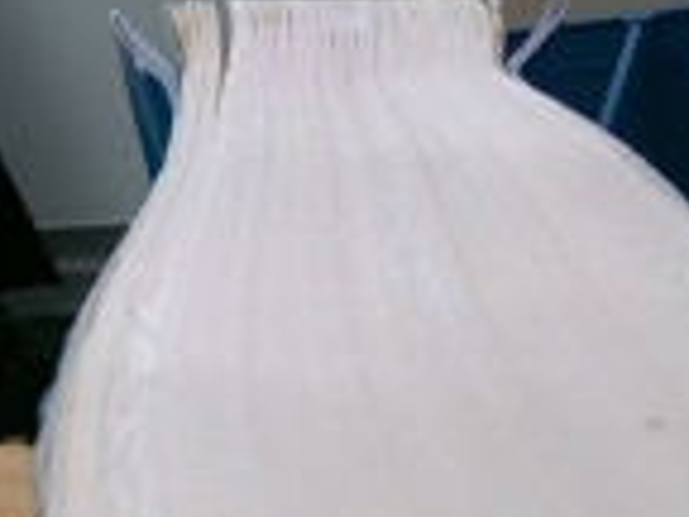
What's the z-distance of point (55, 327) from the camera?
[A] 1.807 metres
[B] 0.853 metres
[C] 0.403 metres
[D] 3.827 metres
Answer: [A] 1.807 metres
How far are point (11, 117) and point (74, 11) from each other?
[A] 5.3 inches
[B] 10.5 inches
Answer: [B] 10.5 inches
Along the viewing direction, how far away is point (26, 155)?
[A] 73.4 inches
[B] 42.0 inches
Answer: [A] 73.4 inches
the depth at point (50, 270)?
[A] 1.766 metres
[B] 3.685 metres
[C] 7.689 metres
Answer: [A] 1.766 metres
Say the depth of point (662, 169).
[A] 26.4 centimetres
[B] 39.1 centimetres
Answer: [A] 26.4 centimetres
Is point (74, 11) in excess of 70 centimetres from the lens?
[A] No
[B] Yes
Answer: [B] Yes
